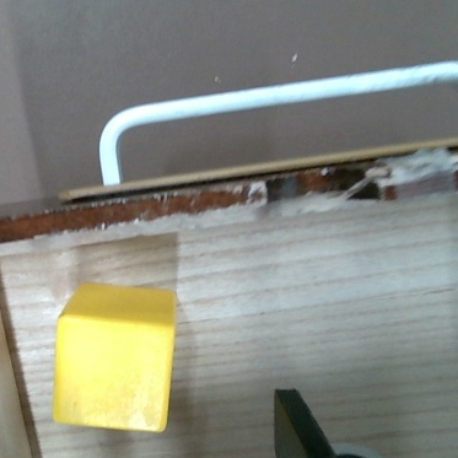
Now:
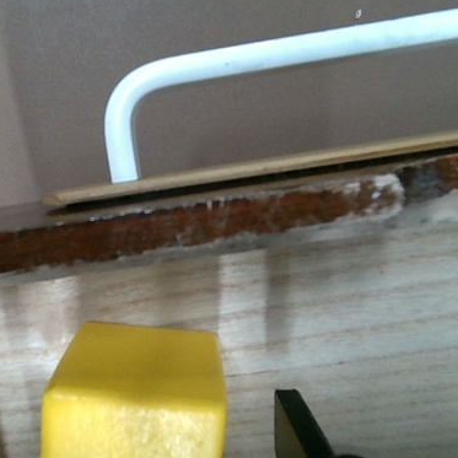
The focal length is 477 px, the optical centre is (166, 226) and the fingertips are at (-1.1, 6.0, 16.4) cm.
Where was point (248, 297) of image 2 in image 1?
[197, 266]
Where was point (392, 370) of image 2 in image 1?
[297, 319]
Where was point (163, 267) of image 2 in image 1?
[138, 243]
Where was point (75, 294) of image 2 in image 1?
[75, 263]
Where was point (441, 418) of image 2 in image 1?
[332, 353]
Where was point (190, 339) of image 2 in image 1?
[156, 293]
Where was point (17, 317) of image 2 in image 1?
[34, 279]
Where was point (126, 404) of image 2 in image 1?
[111, 325]
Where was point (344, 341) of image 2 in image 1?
[264, 298]
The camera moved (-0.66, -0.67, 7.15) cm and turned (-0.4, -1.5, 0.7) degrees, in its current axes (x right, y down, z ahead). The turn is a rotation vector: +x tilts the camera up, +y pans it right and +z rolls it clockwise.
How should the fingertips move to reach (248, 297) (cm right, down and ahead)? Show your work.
In image 1: (197, 266)
Lens distortion: small
Corrected for the turn = (197, 266) rotated by (0.4, 1.5, -0.7) degrees = (210, 262)
Parallax in x = 210 - 248 = -38 px
Pixels from centre = 210 - 166 = 44 px
Depth = (focal length * move right - pixels from centre * move ahead) / parallax = (477 * (-0.66) - 44 * 7.15) / (-38) = (-314.82 - 314.6) / (-38) = -629.42 / (-38) = 16.6 cm
Right of the camera = (x - centre x) * depth / focal length = (248 - 166) * 16.6 / 477 = 2.9 cm
Down from the camera = (y - centre y) * depth / focal length = (297 - 226) * 16.6 / 477 = 2.5 cm
From the fingertips = (right, down, depth) - fingertips = (2.9, 2.5, 16.6) - (-1.1, 6.0, 16.4) = (4.0, -3.5, 0.2) cm
Would closing now pinch that exact spot? no
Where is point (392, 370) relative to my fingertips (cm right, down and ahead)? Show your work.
In image 1: (297, 319)
Lens distortion: small
Corrected for the turn = (297, 319) rotated by (0.4, 1.5, -0.7) degrees = (311, 315)
Parallax in x = 311 - 392 = -81 px
Pixels from centre = 311 - 166 = 145 px
Depth = (focal length * move right - pixels from centre * move ahead) / parallax = (477 * (-0.66) - 145 * 7.15) / (-81) = (-314.82 - 1036.75) / (-81) = -1351.57 / (-81) = 16.7 cm
Right of the camera = (x - centre x) * depth / focal length = (392 - 166) * 16.7 / 477 = 7.9 cm
Down from the camera = (y - centre y) * depth / focal length = (370 - 226) * 16.7 / 477 = 5.0 cm
From the fingertips = (right, down, depth) - fingertips = (7.9, 5.0, 16.7) - (-1.1, 6.0, 16.4) = (9.0, -1.0, 0.3) cm
Would closing now pinch that exact spot? no
